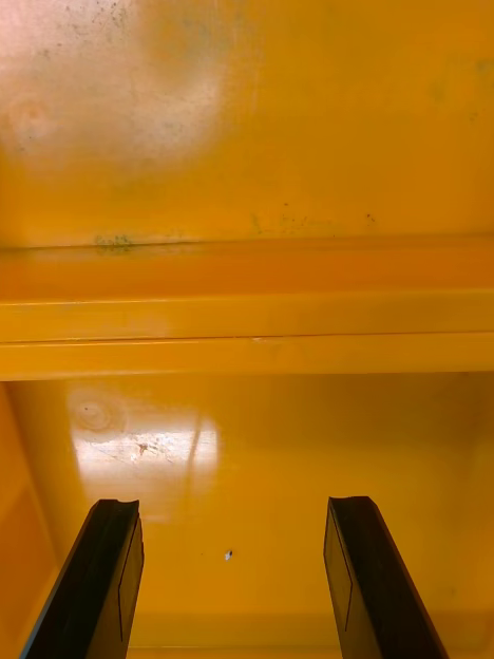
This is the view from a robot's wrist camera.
Could you estimate how far the spot at pixel column 186, row 508 is from the camera?
10 inches.
Could you estimate how far the spot at pixel column 306, row 383 is from the camera?
9 inches.
Could you estimate how far the spot at pixel column 391, row 7 is from the camera?
6 inches.
